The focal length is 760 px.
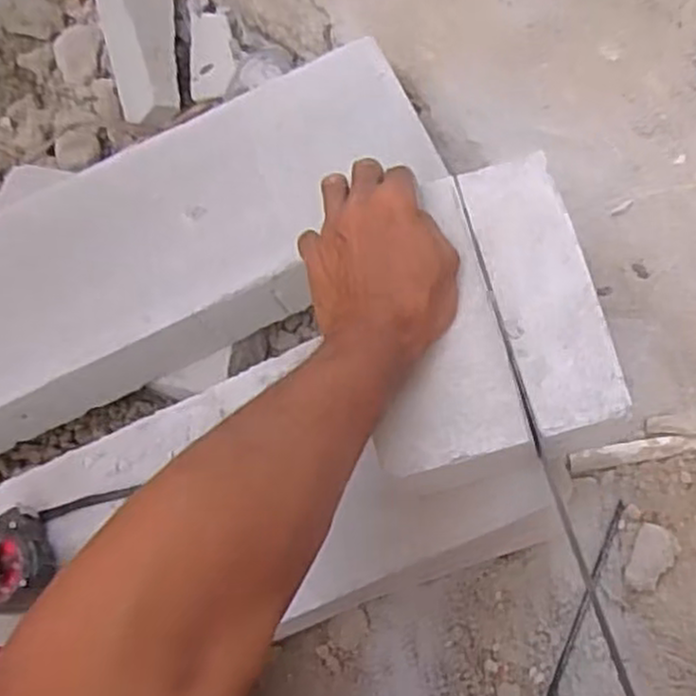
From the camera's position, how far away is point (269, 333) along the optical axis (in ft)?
2.695

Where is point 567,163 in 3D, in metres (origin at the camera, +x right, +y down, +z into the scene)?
(0.217, -0.179, 0.741)

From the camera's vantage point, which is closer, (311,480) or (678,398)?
(311,480)

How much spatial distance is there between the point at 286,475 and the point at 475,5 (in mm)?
684

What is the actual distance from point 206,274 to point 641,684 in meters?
0.509

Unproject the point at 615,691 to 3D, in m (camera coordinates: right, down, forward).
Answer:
(0.218, 0.282, 0.573)

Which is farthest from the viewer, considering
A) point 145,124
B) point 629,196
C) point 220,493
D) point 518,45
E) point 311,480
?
point 145,124

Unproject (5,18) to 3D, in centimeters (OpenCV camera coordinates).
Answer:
(-40.8, -39.4, 103.4)

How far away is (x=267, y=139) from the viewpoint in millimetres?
718

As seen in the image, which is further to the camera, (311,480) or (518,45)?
(518,45)

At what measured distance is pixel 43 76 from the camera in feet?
3.313

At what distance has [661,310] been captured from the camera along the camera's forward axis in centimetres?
68.1

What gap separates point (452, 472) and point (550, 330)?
12.9 centimetres

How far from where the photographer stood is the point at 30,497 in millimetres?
614

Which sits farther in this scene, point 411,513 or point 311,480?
point 411,513

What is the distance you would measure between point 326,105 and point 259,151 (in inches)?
2.84

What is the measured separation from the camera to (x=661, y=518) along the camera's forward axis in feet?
2.013

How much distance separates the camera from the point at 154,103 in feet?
3.057

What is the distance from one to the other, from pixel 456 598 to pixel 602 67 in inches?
21.47

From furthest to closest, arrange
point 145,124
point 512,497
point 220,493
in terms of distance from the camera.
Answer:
point 145,124, point 512,497, point 220,493

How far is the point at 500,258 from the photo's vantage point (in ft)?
1.631

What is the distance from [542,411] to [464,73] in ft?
1.574

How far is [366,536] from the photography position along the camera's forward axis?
53.1cm
